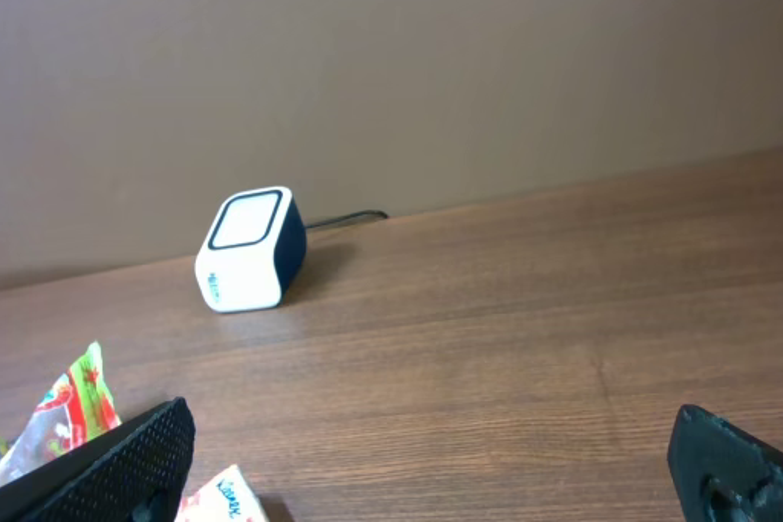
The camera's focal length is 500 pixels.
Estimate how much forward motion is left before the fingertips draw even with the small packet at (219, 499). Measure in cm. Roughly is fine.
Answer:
11
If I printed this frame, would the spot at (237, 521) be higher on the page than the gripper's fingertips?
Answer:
no
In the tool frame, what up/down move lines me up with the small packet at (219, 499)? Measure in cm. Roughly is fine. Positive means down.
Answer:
16
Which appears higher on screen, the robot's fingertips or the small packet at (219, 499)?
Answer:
the robot's fingertips
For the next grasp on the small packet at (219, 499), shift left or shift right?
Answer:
left
